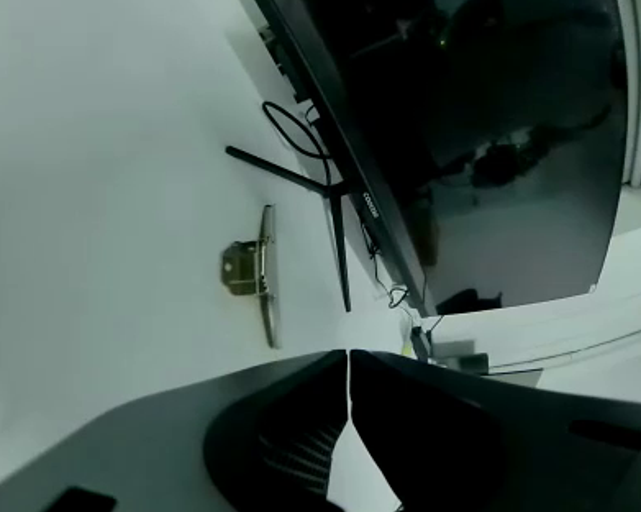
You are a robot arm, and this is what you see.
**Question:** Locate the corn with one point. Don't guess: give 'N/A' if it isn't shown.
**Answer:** N/A

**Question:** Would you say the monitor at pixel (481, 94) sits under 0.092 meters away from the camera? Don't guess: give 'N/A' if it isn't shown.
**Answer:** No

